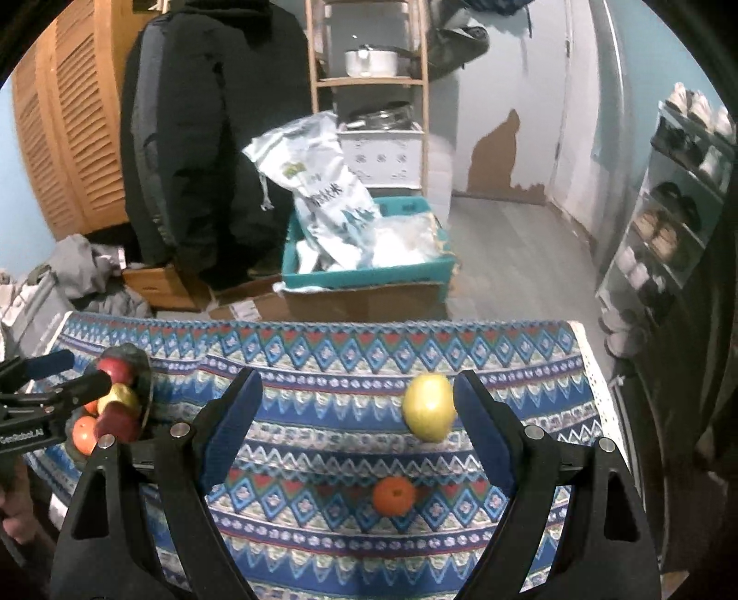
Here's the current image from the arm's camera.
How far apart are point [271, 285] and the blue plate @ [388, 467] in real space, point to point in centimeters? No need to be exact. Blue plate not found.
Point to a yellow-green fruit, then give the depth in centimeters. [429, 406], 28 cm
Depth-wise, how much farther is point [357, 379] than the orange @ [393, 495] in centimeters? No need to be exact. Approx. 14 cm.
